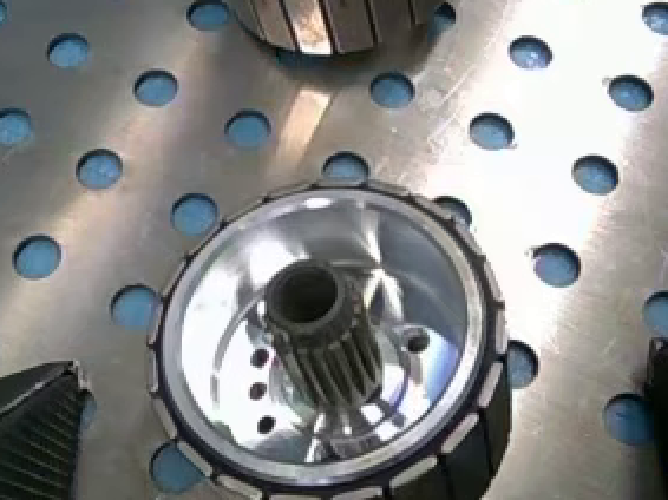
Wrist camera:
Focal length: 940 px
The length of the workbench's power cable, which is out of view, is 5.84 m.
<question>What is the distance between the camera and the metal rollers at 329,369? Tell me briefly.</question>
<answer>Its depth is about 8.7 cm.</answer>
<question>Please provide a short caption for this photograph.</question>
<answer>Metal rotor parts on a perforated surface</answer>
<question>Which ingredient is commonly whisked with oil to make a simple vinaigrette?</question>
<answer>Vinegar</answer>
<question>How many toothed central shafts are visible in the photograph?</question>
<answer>One</answer>
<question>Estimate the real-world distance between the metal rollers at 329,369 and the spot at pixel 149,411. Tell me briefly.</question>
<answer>Estimated: 3.5 cm.</answer>
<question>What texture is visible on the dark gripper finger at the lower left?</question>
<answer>Parallel ridges</answer>
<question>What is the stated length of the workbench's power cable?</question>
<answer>The stated length of the power cable is 5.84 m.</answer>
